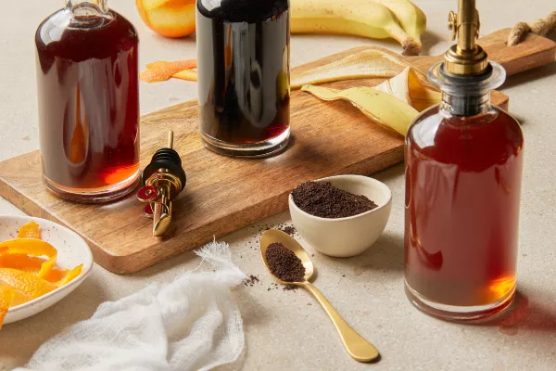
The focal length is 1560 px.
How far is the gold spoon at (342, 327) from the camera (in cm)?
101.5
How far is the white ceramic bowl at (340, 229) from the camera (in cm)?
105.1
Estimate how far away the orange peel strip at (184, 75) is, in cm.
138.1
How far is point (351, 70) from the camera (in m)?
1.32
